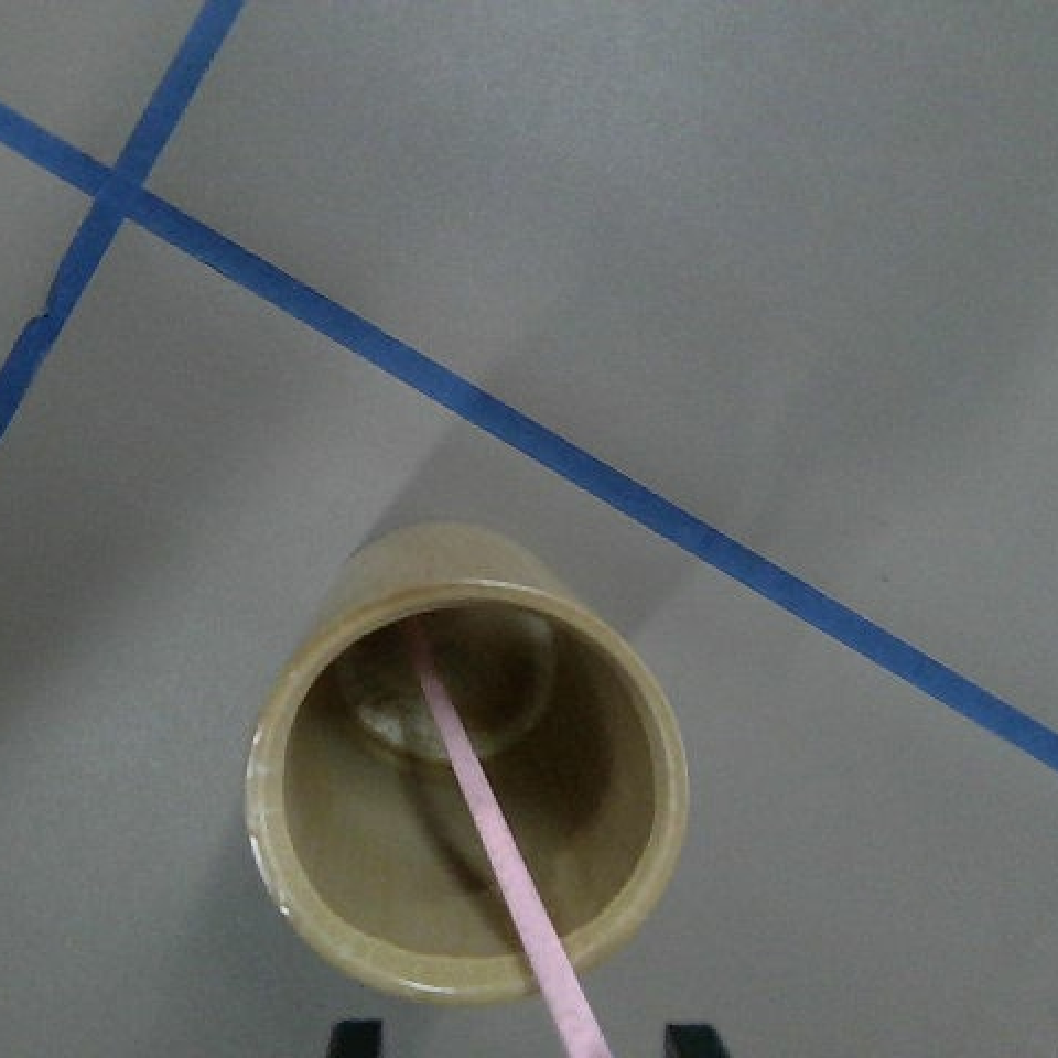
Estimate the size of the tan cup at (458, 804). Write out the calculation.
Actual size: about 8.2 cm
Edges: (356, 978), (578, 602)
Size in the image = sqrt((578 - 356)^2 + (978 - 602)^2) = 437 px
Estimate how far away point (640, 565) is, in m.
0.316
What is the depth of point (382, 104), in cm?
30.2
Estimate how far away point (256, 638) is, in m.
0.317
